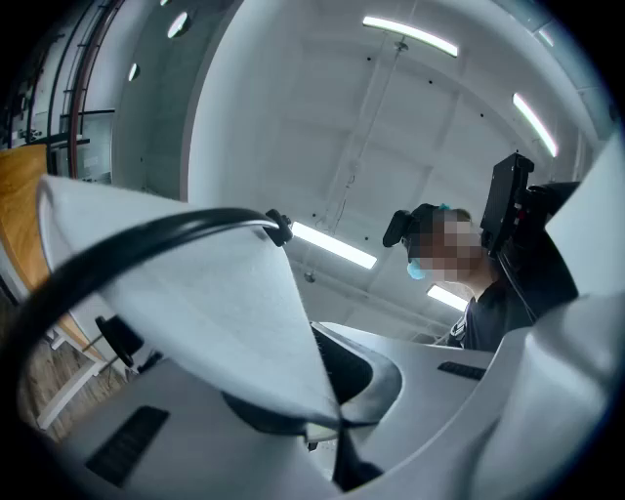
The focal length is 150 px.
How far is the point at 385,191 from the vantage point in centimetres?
200.8

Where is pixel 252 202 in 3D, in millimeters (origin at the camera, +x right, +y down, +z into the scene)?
(-1106, -898, 2577)

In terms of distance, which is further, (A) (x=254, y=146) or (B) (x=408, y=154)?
(A) (x=254, y=146)

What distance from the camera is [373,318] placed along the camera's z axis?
2.70 meters

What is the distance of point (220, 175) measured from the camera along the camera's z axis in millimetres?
1687

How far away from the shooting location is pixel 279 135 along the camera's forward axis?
197.6cm

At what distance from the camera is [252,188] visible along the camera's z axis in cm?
244.7

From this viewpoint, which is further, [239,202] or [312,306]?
[312,306]

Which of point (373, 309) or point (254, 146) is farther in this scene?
point (373, 309)

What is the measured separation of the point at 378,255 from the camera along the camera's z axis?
2308mm

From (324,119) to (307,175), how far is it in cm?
90.5

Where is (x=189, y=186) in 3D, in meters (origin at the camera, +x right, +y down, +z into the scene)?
(-1.345, -0.715, 1.280)

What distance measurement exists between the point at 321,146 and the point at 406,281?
2634 millimetres

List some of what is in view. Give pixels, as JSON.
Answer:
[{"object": "shade", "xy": [195, 321]}, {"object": "cord", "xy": [117, 258]}]

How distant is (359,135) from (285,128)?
1148 mm

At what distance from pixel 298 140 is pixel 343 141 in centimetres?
68.8

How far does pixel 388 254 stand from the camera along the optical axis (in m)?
2.24

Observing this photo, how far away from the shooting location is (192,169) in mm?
1217
